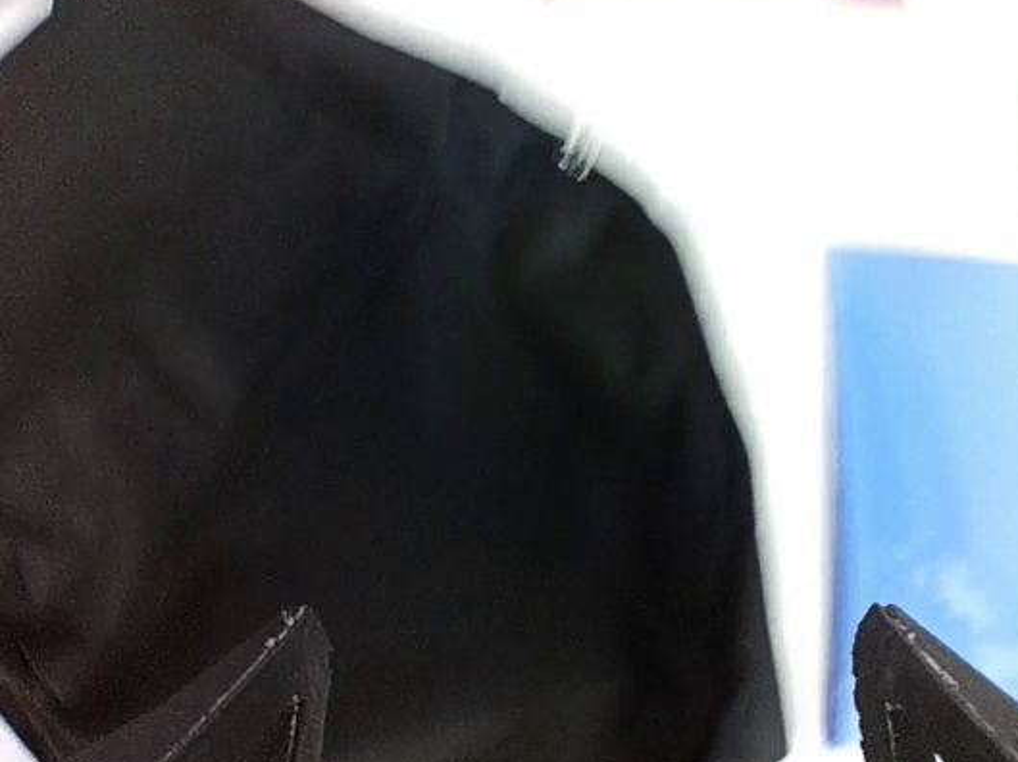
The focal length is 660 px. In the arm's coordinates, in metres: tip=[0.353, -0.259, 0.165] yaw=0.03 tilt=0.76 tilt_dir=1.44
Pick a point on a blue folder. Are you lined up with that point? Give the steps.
Blue folder: at (968, 497)
Going straight down, the gripper lands at: (546, 569)
Error right in the picture ≈ 0.195 m
Error up in the picture ≈ 0.018 m
Picture right, in the arm's axes = (cos(yaw), sin(yaw)) = (cos(0.03), sin(0.03)) = (1.000, 0.030)
Picture up, in the arm's axes = (-sin(yaw), cos(yaw)) = (-0.030, 1.000)
Move = error right · picture right + error up · picture up = 0.195 · (1.000, 0.030) + 0.018 · (-0.030, 1.000) = (0.194, 0.024) m
New position = tip + move = (0.353, -0.259) + (0.194, 0.024) = (0.547, -0.235) m
Length of the move = √(0.194² + 0.024²) = 0.195 m
Lined up (within 0.02 m)? 0.195 ≥ 0.02, so no
